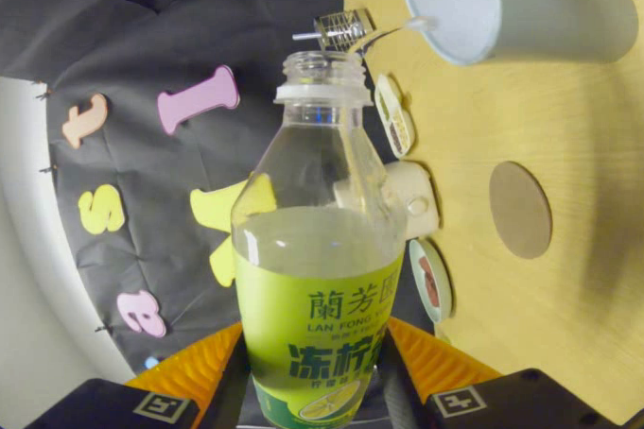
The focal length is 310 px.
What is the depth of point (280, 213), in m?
0.09
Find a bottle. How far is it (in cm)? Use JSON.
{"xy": [317, 214], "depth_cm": 8.4}
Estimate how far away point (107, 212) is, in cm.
93.7
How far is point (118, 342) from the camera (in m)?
1.04
